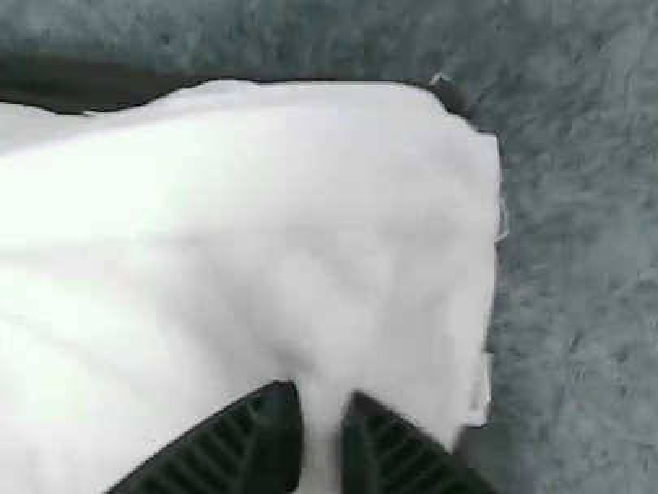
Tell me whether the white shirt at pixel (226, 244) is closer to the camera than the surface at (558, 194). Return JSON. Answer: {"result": true}
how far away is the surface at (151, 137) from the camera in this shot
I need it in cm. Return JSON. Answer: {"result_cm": 14.5}
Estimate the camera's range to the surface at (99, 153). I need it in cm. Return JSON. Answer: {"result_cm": 14.6}
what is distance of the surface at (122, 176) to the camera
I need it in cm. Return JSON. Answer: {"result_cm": 14.6}
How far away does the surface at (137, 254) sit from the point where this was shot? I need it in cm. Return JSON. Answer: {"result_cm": 14.9}
